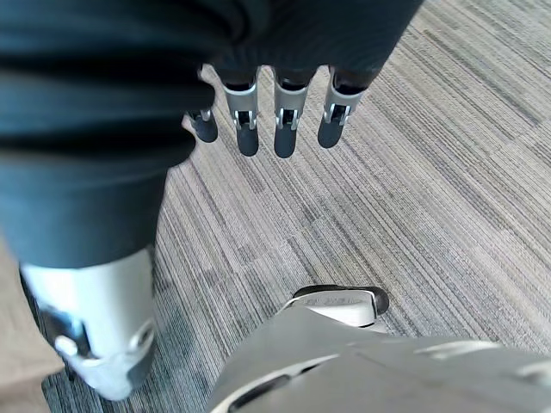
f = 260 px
the floor @ (430, 189) depth (from camera): 54.4 cm
the spot at (384, 131) z-depth: 60.4 cm
the spot at (535, 130) camera depth: 55.8 cm
depth of the spot at (300, 397): 15.1 cm
the spot at (456, 366) depth value: 15.1 cm
straight-line distance the spot at (300, 397) to the floor @ (430, 189): 53.2 cm
